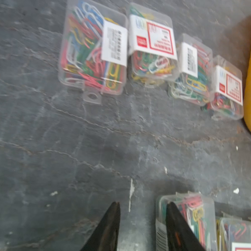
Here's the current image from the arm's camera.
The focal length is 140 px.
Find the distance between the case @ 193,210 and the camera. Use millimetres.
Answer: 118 millimetres
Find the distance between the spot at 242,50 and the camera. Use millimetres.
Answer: 235 millimetres
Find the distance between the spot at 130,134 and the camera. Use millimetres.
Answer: 136 millimetres
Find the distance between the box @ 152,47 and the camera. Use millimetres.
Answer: 132 millimetres
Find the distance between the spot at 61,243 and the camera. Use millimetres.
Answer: 105 millimetres
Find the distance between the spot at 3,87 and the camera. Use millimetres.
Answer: 114 millimetres
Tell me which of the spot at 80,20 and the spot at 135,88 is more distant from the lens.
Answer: the spot at 135,88
